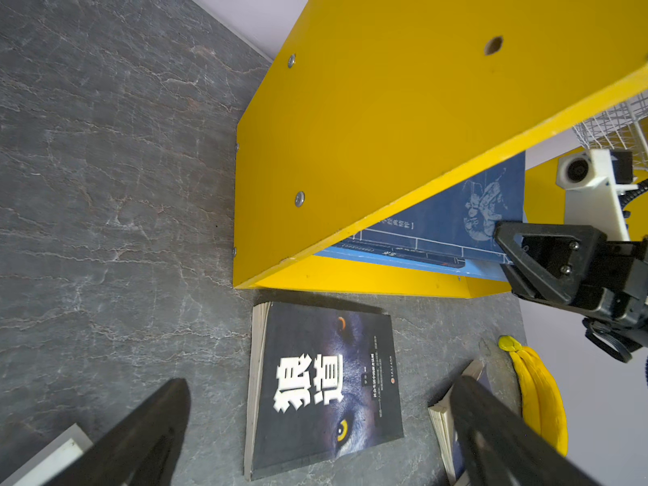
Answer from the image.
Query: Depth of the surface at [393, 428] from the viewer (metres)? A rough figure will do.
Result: 0.35
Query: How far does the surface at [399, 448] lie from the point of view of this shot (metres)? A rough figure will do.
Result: 0.37
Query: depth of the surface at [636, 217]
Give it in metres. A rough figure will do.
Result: 0.41
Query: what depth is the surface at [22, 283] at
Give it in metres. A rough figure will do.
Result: 0.19
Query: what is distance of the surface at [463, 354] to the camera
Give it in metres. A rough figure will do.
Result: 0.52
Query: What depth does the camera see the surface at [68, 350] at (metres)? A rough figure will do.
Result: 0.20
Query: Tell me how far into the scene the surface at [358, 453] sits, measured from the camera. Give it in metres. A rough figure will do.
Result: 0.33
